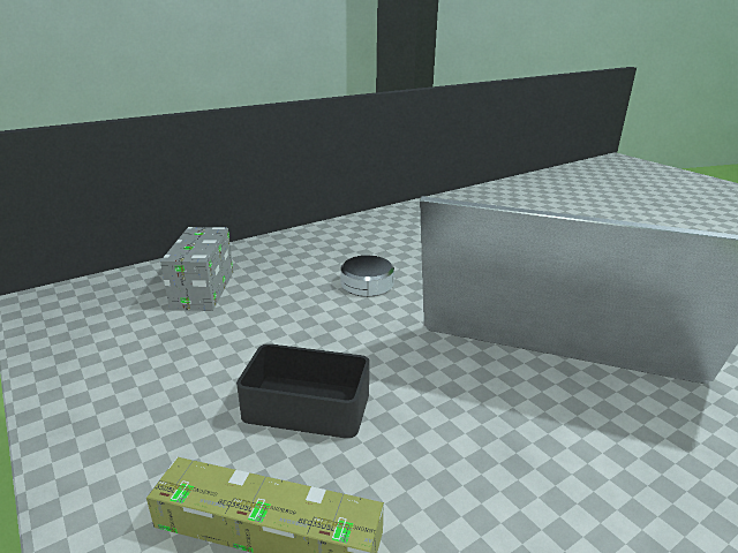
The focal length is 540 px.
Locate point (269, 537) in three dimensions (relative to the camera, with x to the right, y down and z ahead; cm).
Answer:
(-8.1, 21.2, 43.5)

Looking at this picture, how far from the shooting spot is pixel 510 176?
4.545ft

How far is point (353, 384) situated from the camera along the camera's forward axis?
635 mm

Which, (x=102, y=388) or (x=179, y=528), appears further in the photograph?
(x=102, y=388)

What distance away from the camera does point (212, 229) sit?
0.852 m

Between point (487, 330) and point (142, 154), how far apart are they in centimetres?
60.1

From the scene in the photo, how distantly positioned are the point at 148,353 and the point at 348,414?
1.004 ft

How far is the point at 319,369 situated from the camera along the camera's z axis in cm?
63.4

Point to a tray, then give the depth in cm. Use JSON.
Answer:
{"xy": [309, 380], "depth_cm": 64.5}

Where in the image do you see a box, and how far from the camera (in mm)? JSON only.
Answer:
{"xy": [197, 269], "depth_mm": 758}

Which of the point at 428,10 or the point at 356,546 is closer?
the point at 356,546

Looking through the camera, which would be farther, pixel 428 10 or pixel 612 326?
pixel 428 10

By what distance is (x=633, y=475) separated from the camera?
529 millimetres

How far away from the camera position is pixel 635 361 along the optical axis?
0.664m

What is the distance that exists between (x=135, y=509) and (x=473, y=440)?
0.334 meters

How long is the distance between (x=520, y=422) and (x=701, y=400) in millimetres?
225

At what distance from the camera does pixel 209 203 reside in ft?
3.129

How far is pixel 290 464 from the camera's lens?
53.6 centimetres

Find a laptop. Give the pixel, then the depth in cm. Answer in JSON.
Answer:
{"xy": [581, 287], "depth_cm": 60.7}

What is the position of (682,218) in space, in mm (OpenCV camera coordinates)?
(665, -124, 1141)

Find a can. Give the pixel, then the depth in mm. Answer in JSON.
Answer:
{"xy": [367, 275], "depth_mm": 819}
